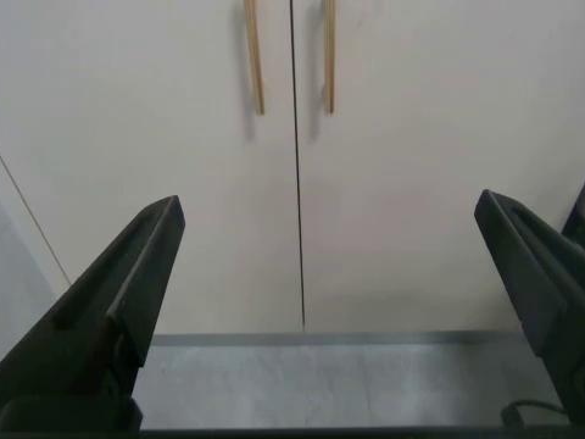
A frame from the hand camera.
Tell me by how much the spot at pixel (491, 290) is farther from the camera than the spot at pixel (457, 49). 9.3 in.
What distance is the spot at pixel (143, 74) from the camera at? 18.6 in.
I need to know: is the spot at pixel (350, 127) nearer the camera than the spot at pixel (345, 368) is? Yes.
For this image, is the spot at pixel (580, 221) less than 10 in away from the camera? No.
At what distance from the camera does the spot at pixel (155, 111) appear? 19.6 in.
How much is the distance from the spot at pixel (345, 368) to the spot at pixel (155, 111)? 24.3 in.
